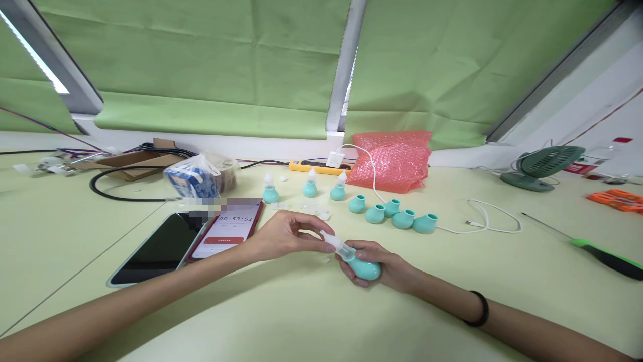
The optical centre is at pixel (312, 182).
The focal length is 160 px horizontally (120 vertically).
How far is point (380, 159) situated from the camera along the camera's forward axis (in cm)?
45.2

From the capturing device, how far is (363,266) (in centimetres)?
20.2

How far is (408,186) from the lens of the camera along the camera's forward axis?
44.0 cm

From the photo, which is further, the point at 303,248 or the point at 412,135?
the point at 412,135

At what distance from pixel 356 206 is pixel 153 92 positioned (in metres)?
0.760

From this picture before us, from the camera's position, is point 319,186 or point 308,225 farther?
point 319,186

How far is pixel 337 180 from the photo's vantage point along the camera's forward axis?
376 millimetres

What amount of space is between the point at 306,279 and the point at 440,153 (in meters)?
0.758

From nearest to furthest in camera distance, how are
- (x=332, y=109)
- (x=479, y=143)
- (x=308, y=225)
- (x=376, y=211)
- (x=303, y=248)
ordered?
(x=303, y=248) → (x=308, y=225) → (x=376, y=211) → (x=332, y=109) → (x=479, y=143)

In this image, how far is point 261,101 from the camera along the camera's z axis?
53.3 centimetres

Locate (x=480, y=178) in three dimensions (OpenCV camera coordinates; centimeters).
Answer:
(66.1, -2.0, 62.8)

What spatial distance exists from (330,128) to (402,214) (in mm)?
456

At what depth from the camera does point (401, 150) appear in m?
0.439

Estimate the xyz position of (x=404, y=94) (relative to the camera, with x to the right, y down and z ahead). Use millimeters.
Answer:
(263, -329, 456)

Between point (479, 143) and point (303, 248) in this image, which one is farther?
point (479, 143)

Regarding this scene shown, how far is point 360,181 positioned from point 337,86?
40.0cm

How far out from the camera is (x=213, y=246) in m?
0.256

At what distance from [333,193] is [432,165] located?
56.5 centimetres

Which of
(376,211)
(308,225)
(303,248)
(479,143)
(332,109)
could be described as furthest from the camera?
(479,143)

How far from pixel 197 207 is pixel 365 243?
33.2 cm

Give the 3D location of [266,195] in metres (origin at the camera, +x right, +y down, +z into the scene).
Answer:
(-0.103, 0.040, 0.359)

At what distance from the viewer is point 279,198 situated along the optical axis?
1.284 feet

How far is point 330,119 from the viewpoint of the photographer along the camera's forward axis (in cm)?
57.3
